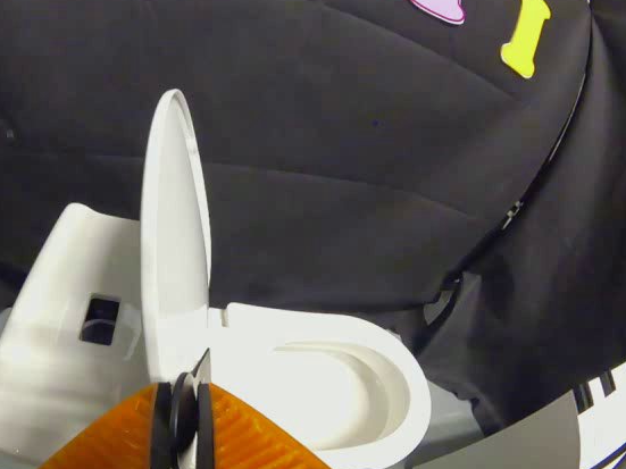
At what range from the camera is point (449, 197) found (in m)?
0.963

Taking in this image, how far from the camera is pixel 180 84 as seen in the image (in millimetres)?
530

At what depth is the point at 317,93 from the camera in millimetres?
637

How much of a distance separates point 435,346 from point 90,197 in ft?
4.163

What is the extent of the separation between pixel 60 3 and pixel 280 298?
94.1 centimetres

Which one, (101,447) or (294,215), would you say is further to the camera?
(294,215)

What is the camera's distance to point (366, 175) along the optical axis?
81.4cm

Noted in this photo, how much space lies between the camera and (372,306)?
1.239 m

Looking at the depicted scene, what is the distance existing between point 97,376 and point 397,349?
593mm

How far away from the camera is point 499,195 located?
1040 millimetres

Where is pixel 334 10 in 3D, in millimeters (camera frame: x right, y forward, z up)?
(76, 532, 428)

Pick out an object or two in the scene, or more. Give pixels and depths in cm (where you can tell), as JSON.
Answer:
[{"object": "white toilet bowl", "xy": [358, 387], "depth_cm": 72.5}, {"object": "tall white oval toilet lid", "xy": [176, 240]}, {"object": "white tank", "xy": [51, 342], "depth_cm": 27.6}]

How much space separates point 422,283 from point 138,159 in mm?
997

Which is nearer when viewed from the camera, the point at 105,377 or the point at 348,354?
the point at 105,377

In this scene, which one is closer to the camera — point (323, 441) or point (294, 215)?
point (323, 441)

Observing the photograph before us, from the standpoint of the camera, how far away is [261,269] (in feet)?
3.009

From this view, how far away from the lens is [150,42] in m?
0.462

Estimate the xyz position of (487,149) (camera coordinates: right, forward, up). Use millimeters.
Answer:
(483, 890, 247)
